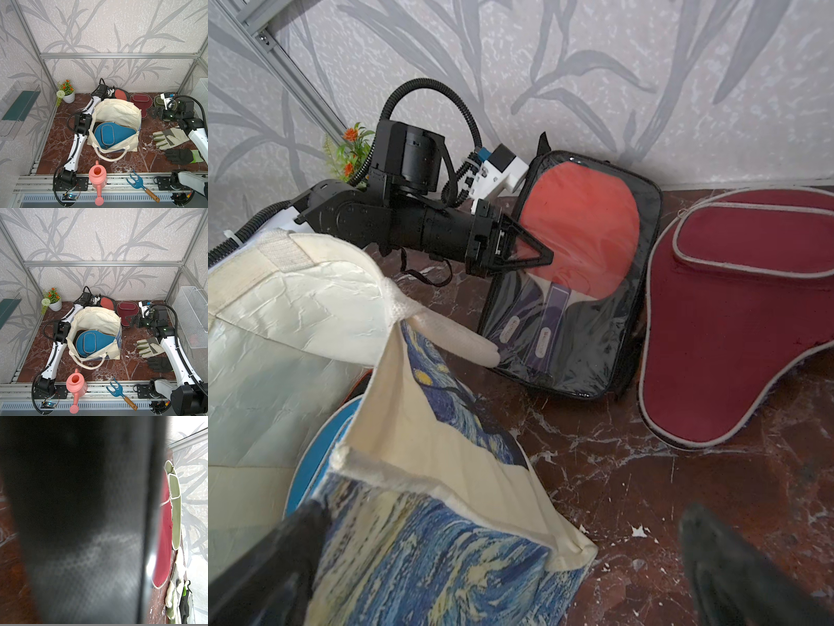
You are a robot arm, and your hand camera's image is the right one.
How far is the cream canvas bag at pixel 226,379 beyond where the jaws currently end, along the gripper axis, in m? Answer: 0.202 metres.
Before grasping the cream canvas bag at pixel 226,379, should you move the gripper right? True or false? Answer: False.
